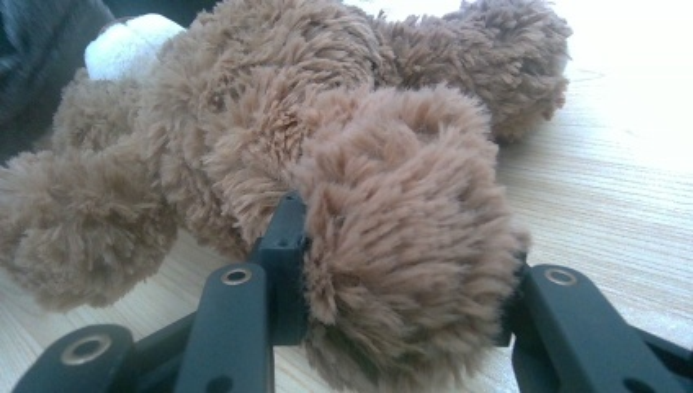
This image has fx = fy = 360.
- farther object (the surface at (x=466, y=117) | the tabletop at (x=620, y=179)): The tabletop at (x=620, y=179)
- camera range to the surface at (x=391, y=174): 77 mm
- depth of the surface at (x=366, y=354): 72 mm
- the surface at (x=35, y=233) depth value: 117 mm
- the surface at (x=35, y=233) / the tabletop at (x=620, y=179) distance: 239 mm
